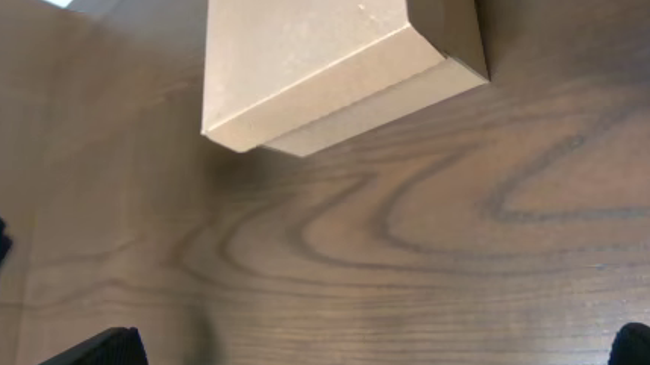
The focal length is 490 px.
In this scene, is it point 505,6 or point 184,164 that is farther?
point 184,164

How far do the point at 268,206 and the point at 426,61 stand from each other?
24.6 cm

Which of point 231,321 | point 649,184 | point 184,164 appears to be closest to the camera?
point 649,184

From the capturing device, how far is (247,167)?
52.3 centimetres

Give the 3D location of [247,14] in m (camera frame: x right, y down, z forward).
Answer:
(-0.058, -0.128, 0.381)

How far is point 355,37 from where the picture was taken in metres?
0.292

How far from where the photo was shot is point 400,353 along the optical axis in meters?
0.356

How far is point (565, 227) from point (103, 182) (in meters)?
0.671

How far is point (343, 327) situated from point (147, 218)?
14.06 inches

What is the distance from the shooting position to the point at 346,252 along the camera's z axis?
1.342 feet

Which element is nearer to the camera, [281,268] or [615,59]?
[615,59]

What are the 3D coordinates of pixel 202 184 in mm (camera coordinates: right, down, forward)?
(-138, 2, 578)

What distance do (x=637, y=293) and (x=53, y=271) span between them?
846 mm

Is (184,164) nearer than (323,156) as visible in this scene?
No

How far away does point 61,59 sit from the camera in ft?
3.279

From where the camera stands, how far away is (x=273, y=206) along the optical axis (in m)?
0.483

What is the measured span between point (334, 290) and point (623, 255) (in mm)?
225

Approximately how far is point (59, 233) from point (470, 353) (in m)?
0.751

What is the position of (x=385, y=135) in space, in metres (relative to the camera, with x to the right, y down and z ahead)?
(0.050, -0.038, 0.399)

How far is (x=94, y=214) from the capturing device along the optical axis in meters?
0.768

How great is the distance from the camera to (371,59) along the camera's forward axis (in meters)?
0.294

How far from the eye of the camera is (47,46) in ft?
3.372

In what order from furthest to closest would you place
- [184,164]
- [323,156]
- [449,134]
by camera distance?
1. [184,164]
2. [323,156]
3. [449,134]
